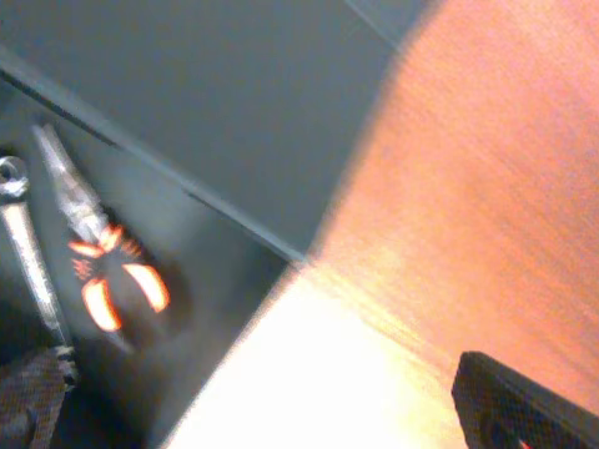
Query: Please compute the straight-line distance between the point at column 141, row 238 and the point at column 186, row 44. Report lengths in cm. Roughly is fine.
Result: 14 cm
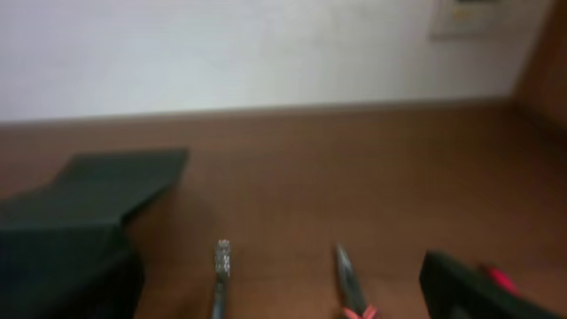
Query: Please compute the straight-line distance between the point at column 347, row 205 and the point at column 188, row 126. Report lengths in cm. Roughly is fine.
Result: 36 cm
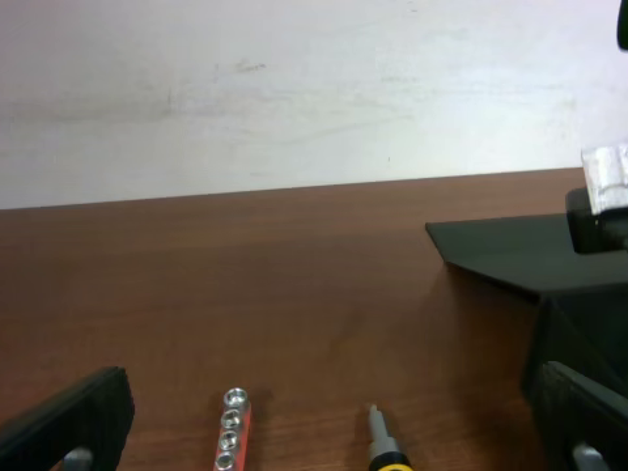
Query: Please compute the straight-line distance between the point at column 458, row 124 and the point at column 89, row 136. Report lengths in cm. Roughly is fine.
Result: 51 cm
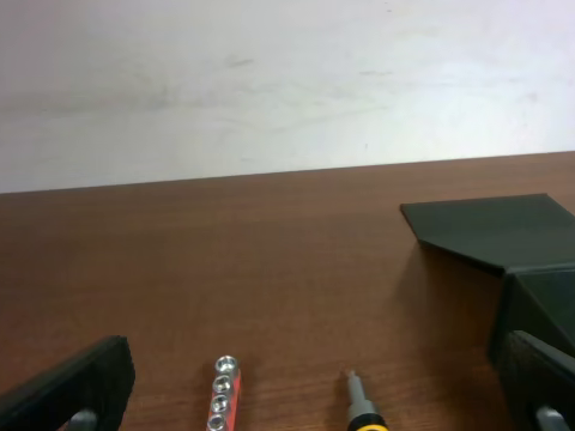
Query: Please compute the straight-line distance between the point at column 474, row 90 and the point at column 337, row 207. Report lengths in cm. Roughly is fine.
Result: 30 cm
